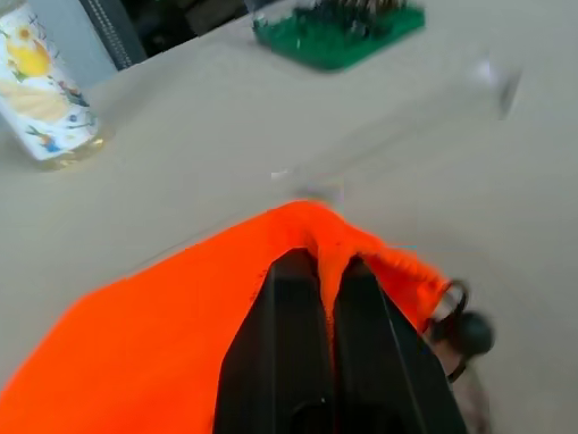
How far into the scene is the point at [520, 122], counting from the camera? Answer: 25.5 cm
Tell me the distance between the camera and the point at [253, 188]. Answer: 27.7 cm
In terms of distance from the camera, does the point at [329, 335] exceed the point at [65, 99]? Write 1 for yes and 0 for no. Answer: 0
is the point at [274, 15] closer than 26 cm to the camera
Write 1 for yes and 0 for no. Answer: 0
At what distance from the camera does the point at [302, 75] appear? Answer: 38.3 cm
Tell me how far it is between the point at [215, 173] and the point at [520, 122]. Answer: 18.7 cm
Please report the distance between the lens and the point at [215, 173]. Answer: 30.3 cm
